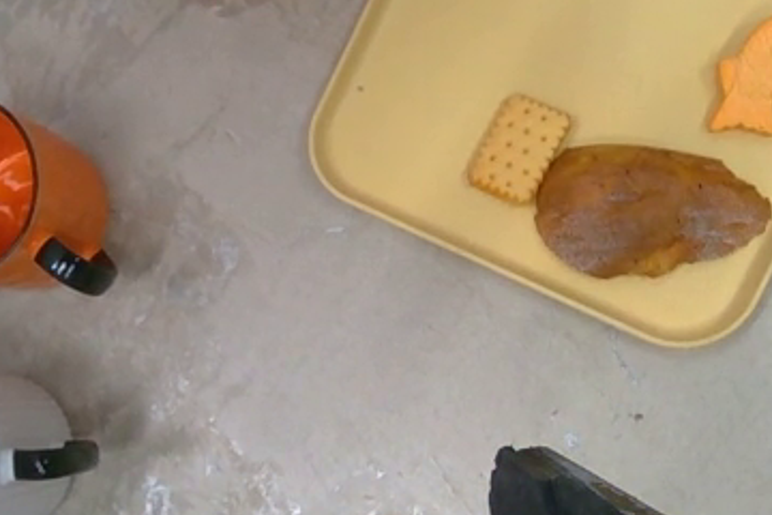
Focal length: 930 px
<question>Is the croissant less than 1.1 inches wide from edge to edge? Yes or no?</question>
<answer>No.</answer>
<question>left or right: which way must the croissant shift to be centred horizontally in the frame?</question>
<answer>left</answer>
